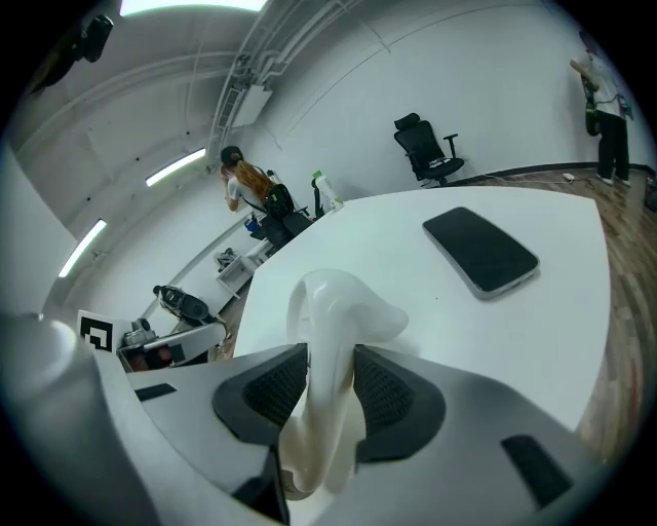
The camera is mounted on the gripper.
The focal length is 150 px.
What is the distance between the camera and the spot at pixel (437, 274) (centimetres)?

17.1

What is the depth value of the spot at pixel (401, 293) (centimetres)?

18.5

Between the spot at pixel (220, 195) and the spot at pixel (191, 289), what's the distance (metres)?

2.399

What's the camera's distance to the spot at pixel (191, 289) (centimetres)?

285.0

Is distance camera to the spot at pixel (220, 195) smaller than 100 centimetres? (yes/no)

no

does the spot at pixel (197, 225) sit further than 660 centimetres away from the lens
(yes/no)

no

